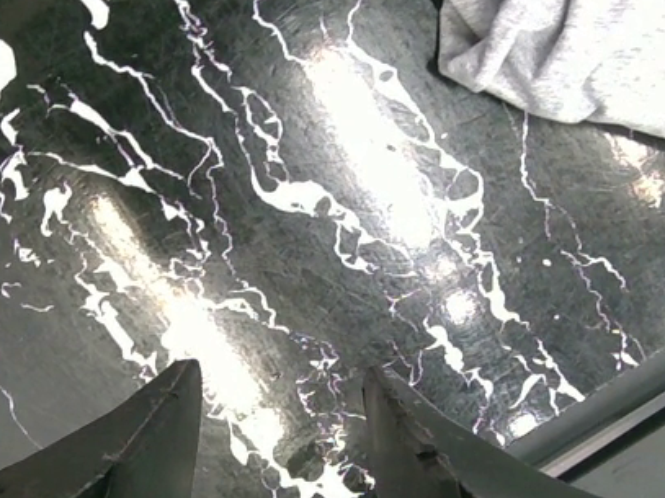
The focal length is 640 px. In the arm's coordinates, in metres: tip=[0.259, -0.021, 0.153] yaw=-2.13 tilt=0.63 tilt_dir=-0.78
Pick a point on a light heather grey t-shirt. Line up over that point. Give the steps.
Light heather grey t-shirt: pixel (657, 18)
Where the gripper would land: (236, 264)
Error right in the picture ≈ 0.169 m
Error up in the picture ≈ 0.106 m
Picture right, in the arm's axes = (cos(yaw), sin(yaw)) = (cos(-2.13), sin(-2.13)) = (-0.531, -0.848)
Picture up, in the arm's axes = (-sin(yaw), cos(yaw)) = (0.848, -0.531)
Move = error right × picture right + error up × picture up = 0.169 × (-0.531, -0.848) + 0.106 × (0.848, -0.531) = (0.000, -0.200) m
New position = tip + move = (0.259, -0.021) + (0.000, -0.200) = (0.259, -0.221) m
Length of the move = √(0.000² + (-0.200)²) = 0.200 m
Lined up before moving (within 0.02 m)? 0.200 ≥ 0.02, so no
